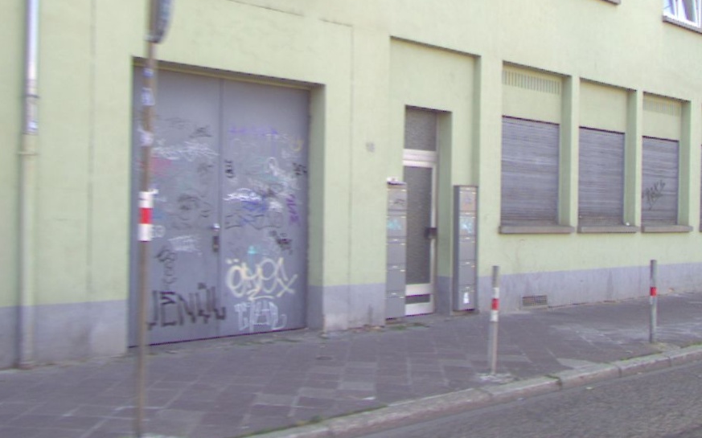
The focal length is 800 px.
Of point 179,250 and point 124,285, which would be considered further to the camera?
point 179,250

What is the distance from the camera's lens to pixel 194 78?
27.6 ft

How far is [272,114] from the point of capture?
29.9ft

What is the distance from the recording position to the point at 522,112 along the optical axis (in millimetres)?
12104

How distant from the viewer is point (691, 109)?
50.8ft

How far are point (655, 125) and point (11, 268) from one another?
1178 centimetres

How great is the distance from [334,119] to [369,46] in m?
1.04

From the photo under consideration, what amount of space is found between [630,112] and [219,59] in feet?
28.2

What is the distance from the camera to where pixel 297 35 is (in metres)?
8.96

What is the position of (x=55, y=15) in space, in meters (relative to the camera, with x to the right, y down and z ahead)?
(-2.68, -1.77, 7.10)

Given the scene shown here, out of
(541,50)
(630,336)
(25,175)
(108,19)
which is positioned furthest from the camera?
(541,50)

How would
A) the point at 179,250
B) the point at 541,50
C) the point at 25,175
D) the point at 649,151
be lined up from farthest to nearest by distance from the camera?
1. the point at 649,151
2. the point at 541,50
3. the point at 179,250
4. the point at 25,175

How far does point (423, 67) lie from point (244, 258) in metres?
3.56

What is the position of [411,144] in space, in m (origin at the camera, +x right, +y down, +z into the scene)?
(0.80, -0.96, 10.72)

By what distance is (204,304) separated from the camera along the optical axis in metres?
8.56

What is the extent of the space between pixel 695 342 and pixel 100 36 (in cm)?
732

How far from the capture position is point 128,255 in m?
7.68

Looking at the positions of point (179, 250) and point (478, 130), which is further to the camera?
point (478, 130)

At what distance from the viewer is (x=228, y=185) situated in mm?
8705

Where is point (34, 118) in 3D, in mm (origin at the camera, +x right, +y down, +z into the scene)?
(-2801, -859, 6950)

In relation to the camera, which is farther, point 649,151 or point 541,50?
point 649,151

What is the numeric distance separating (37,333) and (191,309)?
5.86ft

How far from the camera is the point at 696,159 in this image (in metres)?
15.5
